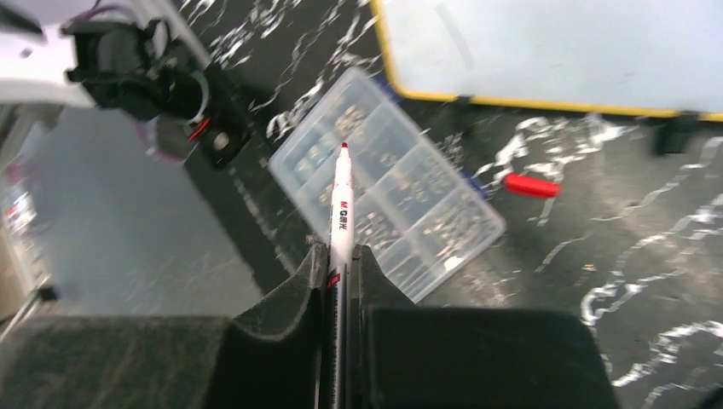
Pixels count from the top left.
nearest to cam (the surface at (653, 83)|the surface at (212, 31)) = surface at (653, 83)
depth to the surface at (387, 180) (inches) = 13.0
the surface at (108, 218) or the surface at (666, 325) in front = surface at (666, 325)
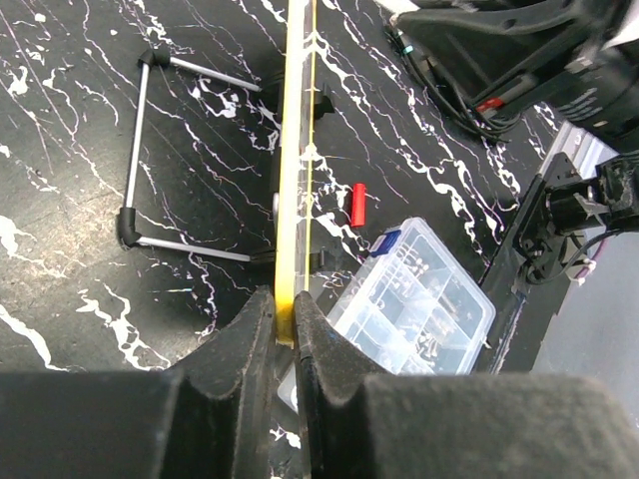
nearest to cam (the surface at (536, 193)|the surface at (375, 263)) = surface at (375, 263)
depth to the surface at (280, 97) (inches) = 15.1
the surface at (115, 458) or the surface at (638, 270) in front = surface at (115, 458)
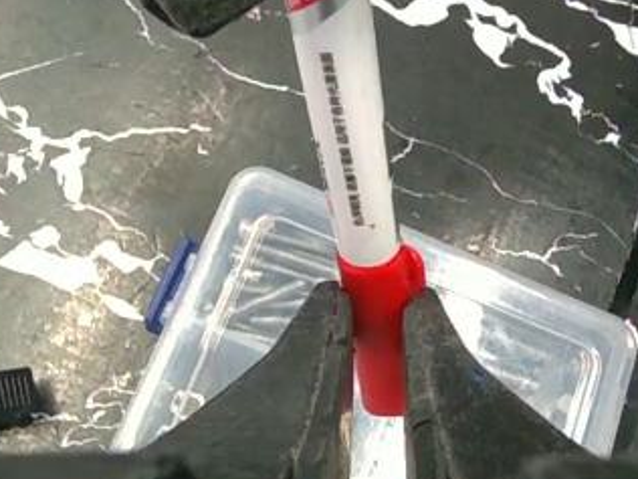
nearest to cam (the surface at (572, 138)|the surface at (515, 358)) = surface at (515, 358)
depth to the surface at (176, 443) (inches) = 3.3
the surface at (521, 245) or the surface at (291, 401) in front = surface at (291, 401)
